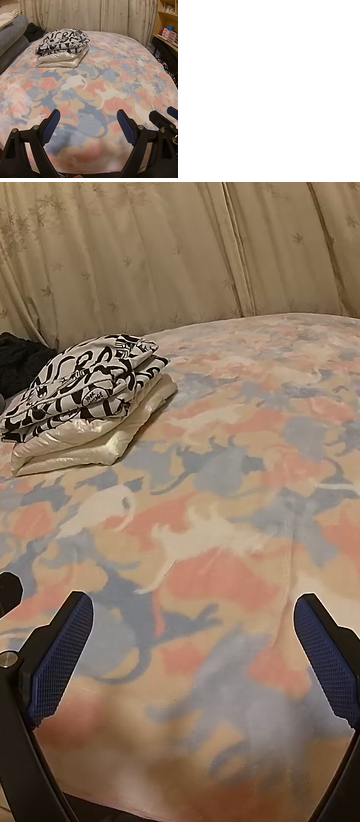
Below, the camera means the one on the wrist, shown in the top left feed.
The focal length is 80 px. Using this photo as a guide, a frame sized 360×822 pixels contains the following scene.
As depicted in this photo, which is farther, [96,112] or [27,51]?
[27,51]

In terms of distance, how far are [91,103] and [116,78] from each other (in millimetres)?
227

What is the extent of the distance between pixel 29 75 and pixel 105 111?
1.692 feet

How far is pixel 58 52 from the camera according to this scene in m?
0.464

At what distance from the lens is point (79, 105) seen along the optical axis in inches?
13.59

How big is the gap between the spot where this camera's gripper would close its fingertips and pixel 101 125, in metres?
0.196

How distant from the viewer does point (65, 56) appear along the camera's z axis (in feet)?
1.558

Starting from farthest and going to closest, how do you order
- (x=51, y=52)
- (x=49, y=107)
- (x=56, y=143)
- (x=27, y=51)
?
(x=27, y=51), (x=51, y=52), (x=49, y=107), (x=56, y=143)

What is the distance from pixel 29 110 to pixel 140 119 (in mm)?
500

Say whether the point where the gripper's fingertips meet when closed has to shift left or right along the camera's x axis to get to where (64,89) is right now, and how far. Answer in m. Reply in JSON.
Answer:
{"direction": "left", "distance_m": 0.121}

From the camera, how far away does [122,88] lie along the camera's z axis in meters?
0.429

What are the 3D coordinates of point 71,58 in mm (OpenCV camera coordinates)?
(-111, -190, 503)

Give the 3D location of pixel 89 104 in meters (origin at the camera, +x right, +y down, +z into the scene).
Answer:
(0.004, 0.066, 0.351)

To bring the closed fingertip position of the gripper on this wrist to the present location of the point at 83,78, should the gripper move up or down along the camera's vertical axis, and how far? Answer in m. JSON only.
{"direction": "up", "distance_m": 0.089}

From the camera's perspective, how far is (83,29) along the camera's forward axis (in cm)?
124.7

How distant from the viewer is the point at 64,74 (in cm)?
46.4

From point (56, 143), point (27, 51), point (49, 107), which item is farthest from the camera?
point (27, 51)

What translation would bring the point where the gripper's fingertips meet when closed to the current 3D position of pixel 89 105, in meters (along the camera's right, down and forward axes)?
(0.000, 0.036, 0.217)

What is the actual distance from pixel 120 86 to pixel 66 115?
31.3 cm

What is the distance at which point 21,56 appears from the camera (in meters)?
0.619

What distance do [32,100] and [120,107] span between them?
0.417m

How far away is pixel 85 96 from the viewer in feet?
1.230

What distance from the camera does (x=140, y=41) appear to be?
1.176m

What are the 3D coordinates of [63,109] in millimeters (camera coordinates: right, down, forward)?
(-106, 84, 324)

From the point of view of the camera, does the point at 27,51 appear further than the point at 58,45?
Yes

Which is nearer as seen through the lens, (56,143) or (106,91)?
(56,143)

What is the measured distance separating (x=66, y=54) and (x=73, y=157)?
0.515m
